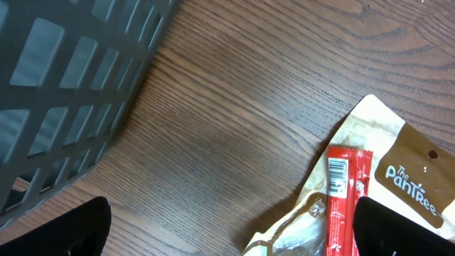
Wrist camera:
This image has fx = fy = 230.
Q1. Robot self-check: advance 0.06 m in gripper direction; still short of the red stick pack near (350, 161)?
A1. Yes.

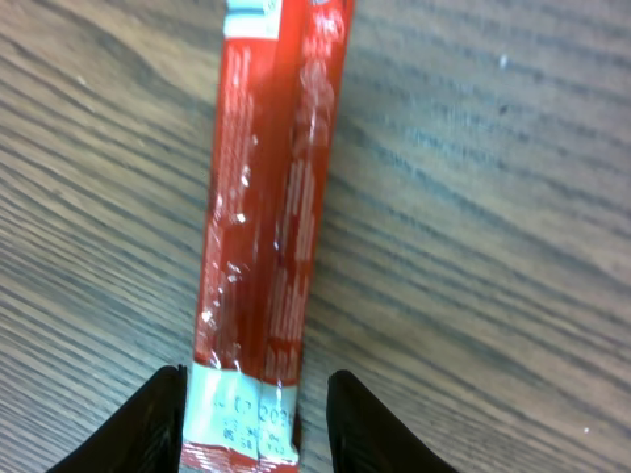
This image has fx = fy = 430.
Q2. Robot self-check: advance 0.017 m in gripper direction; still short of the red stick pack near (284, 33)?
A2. Yes.

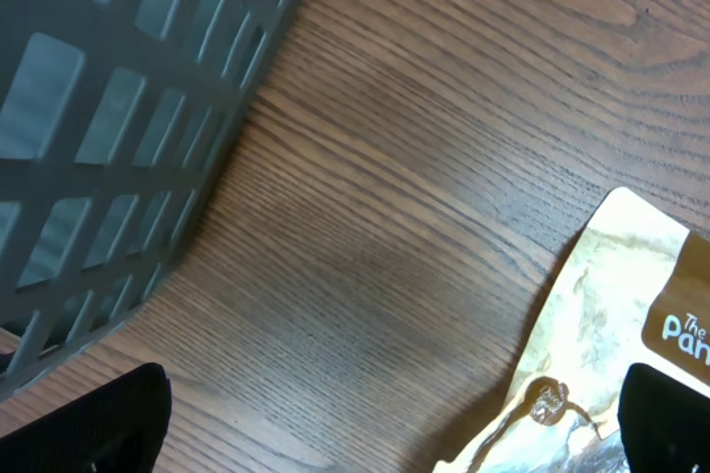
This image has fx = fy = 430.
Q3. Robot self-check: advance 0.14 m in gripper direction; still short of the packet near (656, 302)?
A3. No.

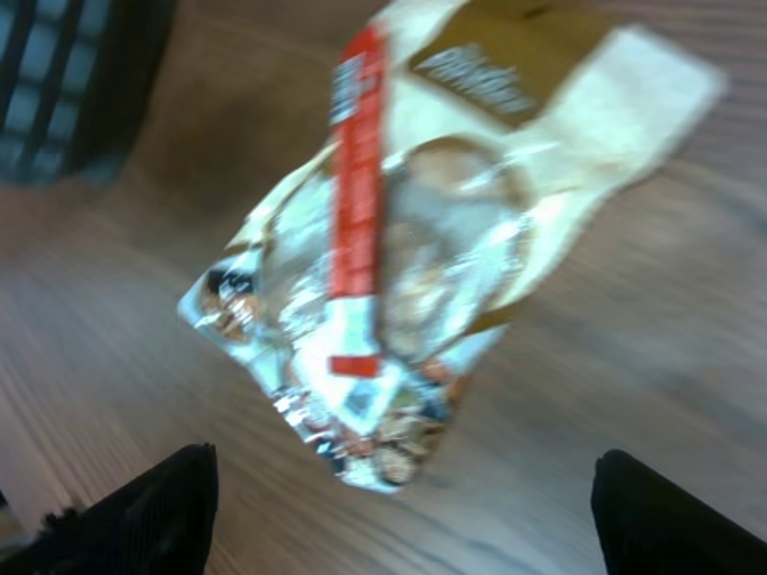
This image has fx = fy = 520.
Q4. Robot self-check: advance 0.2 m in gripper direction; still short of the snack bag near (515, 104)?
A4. No.

